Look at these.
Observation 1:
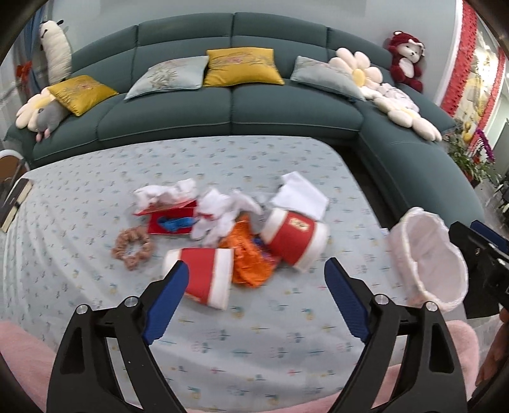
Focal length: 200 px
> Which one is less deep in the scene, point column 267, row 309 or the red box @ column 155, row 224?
Point column 267, row 309
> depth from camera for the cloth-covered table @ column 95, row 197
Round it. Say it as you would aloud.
Thirty-three centimetres
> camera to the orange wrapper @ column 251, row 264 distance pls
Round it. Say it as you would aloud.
Twenty-six centimetres
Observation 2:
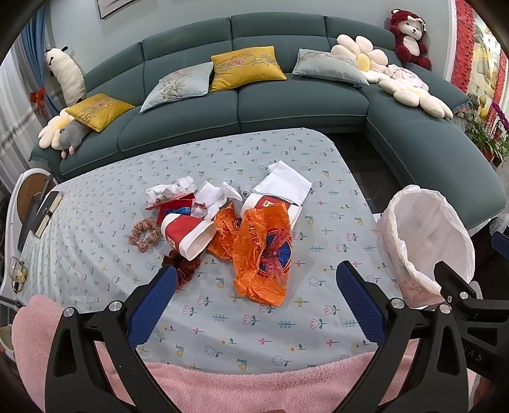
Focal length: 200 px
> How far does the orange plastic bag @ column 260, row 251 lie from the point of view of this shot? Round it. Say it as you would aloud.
Twenty-eight centimetres
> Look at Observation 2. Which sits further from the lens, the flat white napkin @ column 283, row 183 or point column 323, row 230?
The flat white napkin @ column 283, row 183
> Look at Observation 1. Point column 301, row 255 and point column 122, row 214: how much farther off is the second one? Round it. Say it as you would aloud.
Six centimetres
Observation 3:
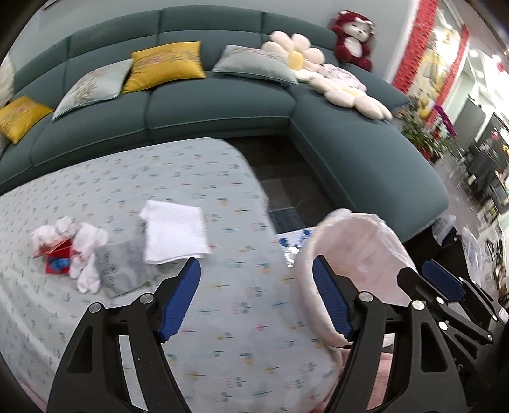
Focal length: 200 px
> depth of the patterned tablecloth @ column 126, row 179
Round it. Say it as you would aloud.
Thirty-four centimetres
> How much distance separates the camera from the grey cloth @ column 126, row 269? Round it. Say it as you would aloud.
Twenty-three centimetres
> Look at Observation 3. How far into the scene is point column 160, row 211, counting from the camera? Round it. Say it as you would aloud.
Twenty-nine centimetres
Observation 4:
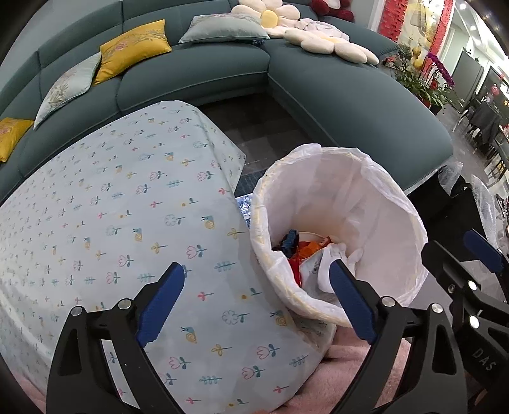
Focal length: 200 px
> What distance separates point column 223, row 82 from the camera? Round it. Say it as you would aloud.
Seventy-two centimetres
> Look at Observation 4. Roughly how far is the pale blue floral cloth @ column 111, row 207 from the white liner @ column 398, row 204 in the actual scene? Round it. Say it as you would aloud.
Forty-three centimetres
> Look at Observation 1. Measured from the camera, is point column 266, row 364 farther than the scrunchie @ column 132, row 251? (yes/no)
No
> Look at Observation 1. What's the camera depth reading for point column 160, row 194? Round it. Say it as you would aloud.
Thirty centimetres
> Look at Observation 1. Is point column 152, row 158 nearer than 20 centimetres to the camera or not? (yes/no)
No
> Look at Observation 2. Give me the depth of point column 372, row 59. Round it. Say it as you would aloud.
Ninety-six centimetres
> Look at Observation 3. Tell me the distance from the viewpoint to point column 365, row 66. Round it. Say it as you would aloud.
One hundred twenty centimetres
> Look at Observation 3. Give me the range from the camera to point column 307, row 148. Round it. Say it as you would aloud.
Eighty-one centimetres
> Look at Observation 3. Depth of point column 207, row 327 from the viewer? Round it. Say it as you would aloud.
Twenty-one centimetres
